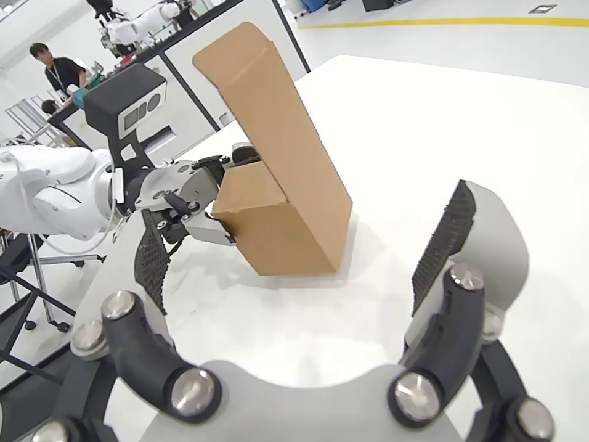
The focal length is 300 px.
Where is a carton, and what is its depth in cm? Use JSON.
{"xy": [285, 187], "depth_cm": 19.5}
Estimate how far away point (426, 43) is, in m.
2.311
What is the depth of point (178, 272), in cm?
37.7
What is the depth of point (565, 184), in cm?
22.0
